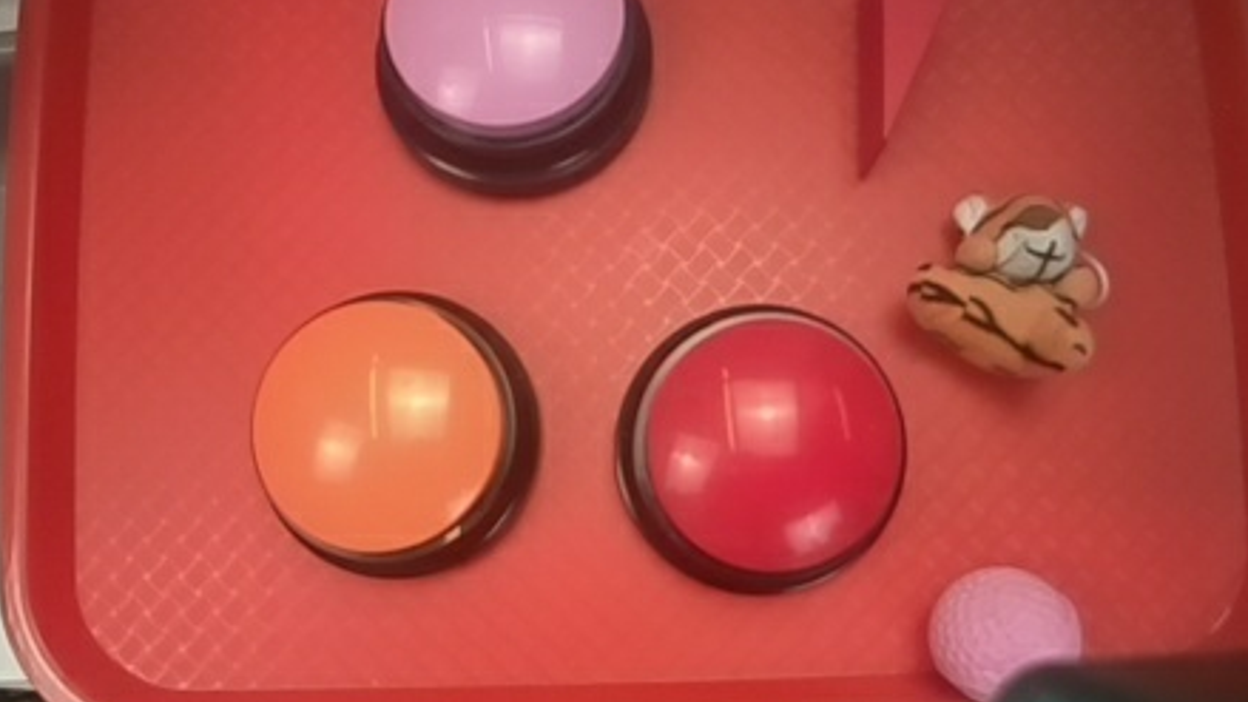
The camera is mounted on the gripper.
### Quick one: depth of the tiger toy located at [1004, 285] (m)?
Approximately 0.272 m

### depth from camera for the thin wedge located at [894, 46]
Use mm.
Approximately 274 mm

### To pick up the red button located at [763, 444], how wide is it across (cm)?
Approximately 8.3 cm

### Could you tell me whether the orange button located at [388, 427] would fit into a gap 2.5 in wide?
No

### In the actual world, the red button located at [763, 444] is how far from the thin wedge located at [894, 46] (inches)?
Approximately 5.0 in

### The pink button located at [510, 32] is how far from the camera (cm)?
Approximately 27.4 cm

